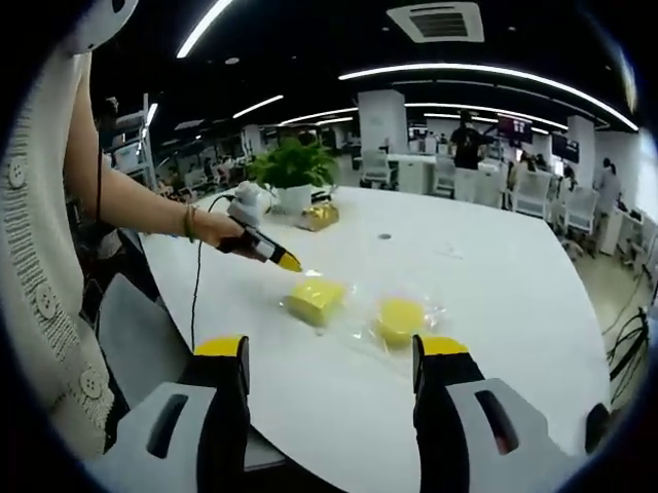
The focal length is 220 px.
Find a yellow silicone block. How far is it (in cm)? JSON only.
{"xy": [314, 298], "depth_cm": 38.3}
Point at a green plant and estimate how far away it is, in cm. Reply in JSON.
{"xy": [295, 164], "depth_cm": 82.2}
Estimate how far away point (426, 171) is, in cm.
292.4
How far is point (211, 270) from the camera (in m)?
0.578
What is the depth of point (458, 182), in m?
2.406
